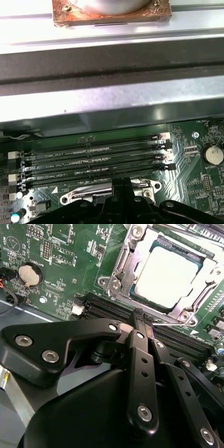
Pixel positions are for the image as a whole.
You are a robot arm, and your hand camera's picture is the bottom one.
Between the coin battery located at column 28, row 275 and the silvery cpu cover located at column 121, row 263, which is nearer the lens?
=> The silvery cpu cover is nearer the lens.
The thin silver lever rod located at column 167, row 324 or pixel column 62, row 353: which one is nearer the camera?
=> Pretty sure it's pixel column 62, row 353.
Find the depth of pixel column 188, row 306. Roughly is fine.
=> I'd estimate 16cm.
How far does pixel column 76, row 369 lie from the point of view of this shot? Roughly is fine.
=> 10cm or so.
